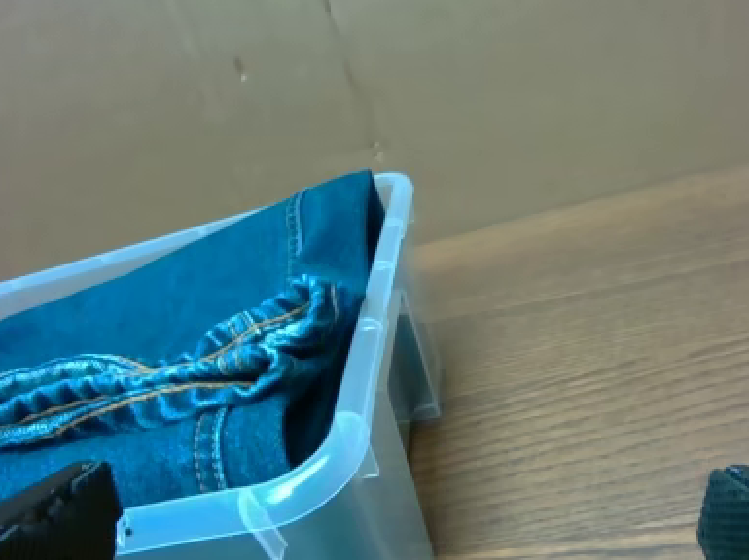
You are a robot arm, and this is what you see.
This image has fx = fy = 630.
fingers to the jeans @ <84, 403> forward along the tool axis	13.4 centimetres
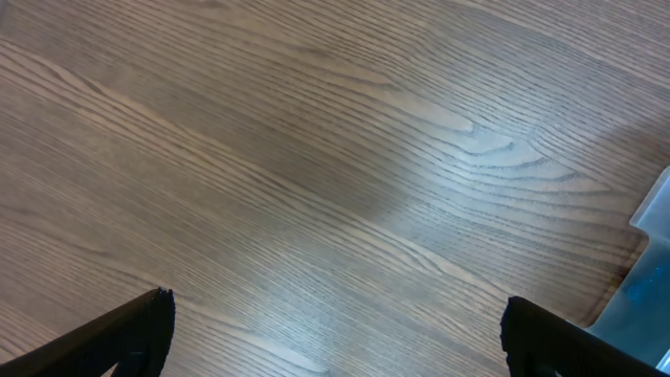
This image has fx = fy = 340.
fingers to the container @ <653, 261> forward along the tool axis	16.8 centimetres
